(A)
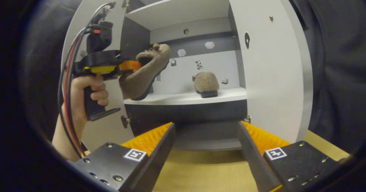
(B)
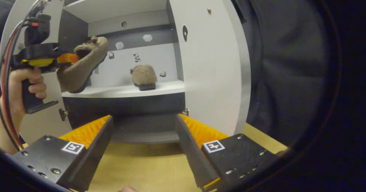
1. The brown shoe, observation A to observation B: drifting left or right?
left
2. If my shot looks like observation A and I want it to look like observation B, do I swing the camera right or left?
right
